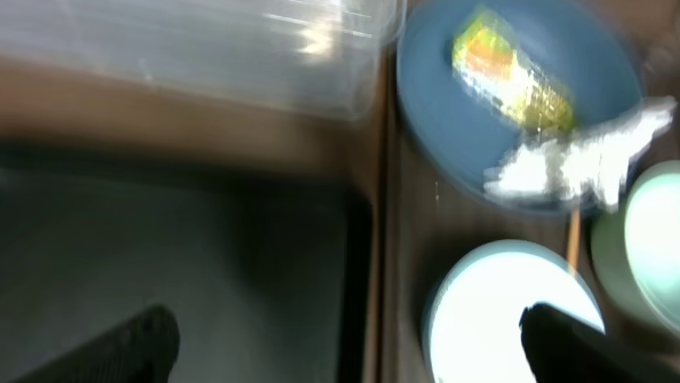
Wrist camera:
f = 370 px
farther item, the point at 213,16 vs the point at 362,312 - the point at 213,16
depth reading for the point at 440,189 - 29.1 centimeters
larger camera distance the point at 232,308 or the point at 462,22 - the point at 462,22
